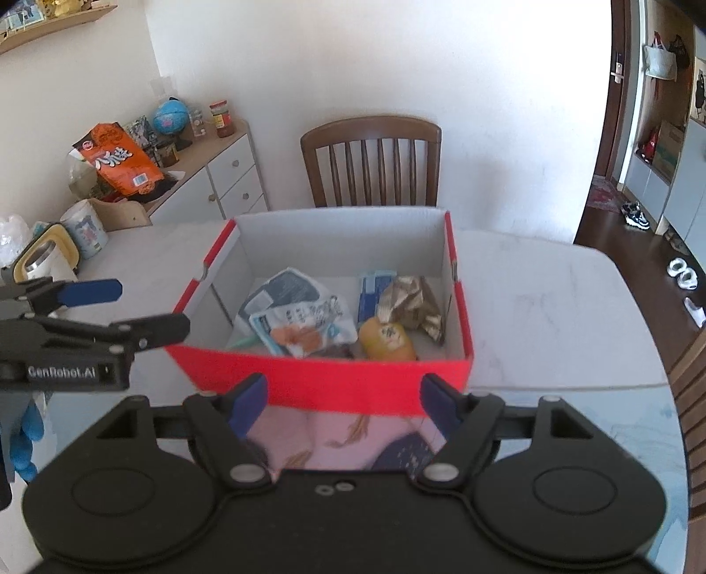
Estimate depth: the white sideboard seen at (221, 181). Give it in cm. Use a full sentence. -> Seen from the camera, the white sideboard seen at (221, 181) lies at a depth of 96.7 centimeters.
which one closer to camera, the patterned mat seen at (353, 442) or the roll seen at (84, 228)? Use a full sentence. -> In this photo, of the patterned mat seen at (353, 442) and the roll seen at (84, 228), the one closer to the camera is the patterned mat.
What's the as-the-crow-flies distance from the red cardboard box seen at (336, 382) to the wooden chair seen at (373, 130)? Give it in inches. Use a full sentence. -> The red cardboard box seen at (336, 382) and the wooden chair seen at (373, 130) are 36.4 inches apart.
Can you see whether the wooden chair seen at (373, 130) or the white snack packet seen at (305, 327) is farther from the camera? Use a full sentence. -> Of the two, the wooden chair seen at (373, 130) and the white snack packet seen at (305, 327), the farther is the wooden chair.
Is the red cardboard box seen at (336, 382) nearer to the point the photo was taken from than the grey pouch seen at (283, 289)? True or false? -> true
